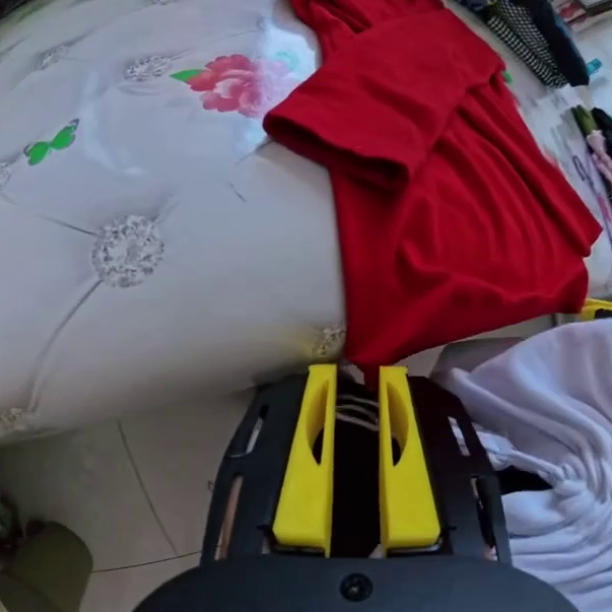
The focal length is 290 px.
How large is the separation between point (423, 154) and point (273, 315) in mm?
170

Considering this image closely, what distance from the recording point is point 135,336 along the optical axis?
5.23 inches

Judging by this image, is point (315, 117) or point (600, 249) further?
point (600, 249)

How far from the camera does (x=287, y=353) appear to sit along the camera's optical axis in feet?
0.532

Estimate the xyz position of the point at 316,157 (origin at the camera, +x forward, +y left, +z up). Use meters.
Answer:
(0.177, -0.003, 0.097)

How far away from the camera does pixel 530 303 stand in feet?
0.734

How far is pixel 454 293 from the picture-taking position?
0.180 m

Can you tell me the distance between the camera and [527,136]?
0.273 m

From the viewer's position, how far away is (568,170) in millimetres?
377

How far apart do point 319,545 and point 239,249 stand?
140 millimetres

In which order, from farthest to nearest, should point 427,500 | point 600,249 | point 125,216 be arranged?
point 600,249 > point 125,216 > point 427,500

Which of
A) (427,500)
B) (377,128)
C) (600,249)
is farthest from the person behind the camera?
(600,249)

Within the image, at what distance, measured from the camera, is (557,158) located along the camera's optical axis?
0.360 m

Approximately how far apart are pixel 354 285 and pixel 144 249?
0.119 metres

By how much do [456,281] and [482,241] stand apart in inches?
2.67

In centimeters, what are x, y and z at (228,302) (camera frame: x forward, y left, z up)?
(14.9, 4.0, 0.2)

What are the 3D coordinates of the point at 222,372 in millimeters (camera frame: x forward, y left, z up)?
(152, 46, -35)

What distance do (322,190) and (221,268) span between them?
0.260 ft

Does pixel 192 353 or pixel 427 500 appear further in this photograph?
pixel 192 353

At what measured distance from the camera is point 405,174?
18.2 centimetres

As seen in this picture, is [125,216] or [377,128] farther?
[377,128]

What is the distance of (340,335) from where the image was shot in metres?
0.171

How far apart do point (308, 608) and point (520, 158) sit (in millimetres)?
406
